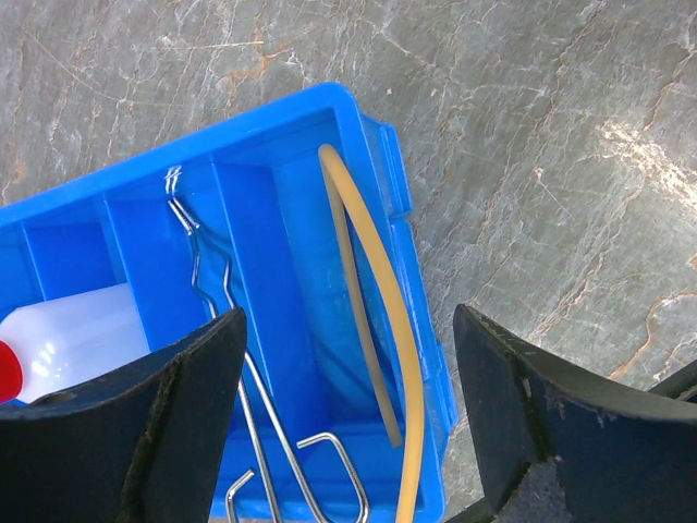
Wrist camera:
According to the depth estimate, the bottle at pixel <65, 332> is 0.237 m from the camera.
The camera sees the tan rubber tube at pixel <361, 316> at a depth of 0.264 m.
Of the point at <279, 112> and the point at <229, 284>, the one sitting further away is the point at <229, 284>.
